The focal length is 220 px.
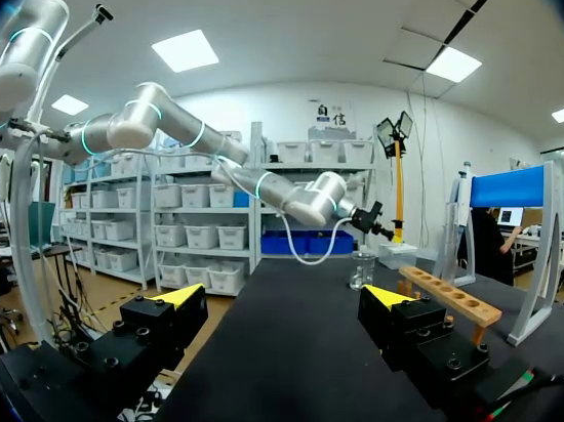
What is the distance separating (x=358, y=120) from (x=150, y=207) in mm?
2850

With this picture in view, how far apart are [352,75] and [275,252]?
7.645 feet

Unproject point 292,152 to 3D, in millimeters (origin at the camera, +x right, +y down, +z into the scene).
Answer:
(105, -578, 2070)

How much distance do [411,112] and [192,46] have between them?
112.21 inches

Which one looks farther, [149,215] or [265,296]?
[149,215]

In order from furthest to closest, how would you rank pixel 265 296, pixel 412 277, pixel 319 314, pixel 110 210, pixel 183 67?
pixel 110 210 > pixel 183 67 > pixel 265 296 > pixel 319 314 > pixel 412 277

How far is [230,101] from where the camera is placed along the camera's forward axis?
8.458ft

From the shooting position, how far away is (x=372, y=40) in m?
1.534

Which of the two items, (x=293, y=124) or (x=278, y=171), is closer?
(x=278, y=171)

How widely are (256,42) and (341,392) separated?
2503 millimetres

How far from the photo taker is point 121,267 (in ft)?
7.164

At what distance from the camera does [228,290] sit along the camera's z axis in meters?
2.008

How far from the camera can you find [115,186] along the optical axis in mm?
2660

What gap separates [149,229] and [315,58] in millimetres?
2921

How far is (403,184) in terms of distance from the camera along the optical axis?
2390 mm

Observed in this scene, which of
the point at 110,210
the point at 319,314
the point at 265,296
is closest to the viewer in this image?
the point at 319,314

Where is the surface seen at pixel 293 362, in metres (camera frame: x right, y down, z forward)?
(0.015, 0.197, 0.232)

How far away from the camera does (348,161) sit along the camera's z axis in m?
1.968

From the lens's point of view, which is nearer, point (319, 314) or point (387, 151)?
point (319, 314)

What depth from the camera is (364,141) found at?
1932 millimetres

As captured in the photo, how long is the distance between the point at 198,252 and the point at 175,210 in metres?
0.497

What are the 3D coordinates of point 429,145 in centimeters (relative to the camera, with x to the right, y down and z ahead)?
(202.5, -90.1, 238.7)

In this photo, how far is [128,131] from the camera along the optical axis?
0.420 m
